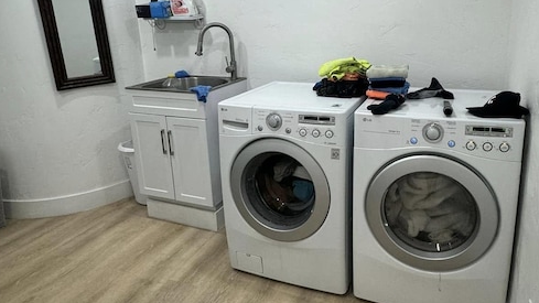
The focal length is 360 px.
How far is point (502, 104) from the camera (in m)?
1.418
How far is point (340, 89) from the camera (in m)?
1.890
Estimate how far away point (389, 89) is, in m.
1.902
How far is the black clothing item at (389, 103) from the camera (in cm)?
156.6
